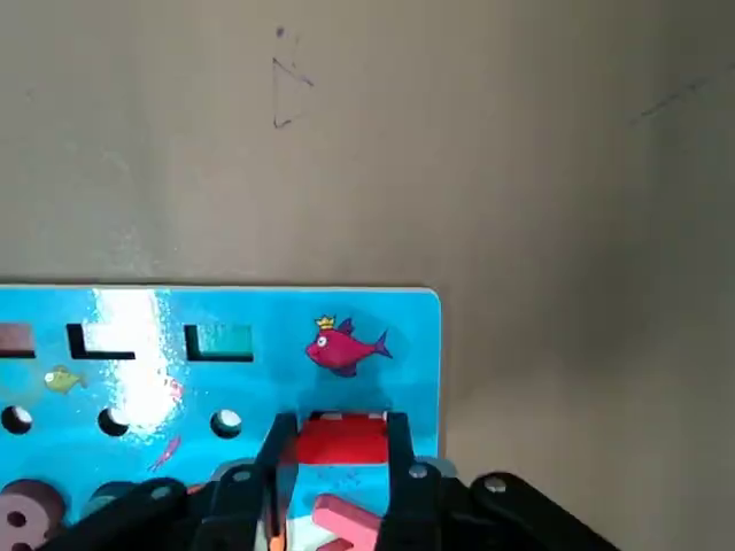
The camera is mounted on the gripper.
distance from camera to the board at pixel column 404, row 380 = 16.4 cm
estimated depth of the surface at column 486, row 62 = 14.3 cm
the surface at column 422, row 347 camera depth = 16.1 cm
depth reading for the surface at column 167, row 91 = 15.1 cm
the surface at column 68, row 344 depth (from camera) = 17.1 cm
